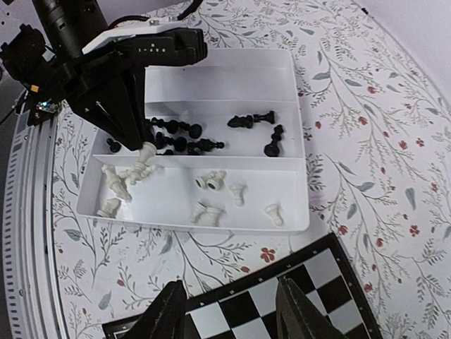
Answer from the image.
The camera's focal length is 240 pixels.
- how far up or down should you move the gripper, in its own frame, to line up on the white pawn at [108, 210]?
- Down: 75 millimetres.
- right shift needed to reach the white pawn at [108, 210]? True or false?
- False.
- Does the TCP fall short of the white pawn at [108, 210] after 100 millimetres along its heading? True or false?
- True.
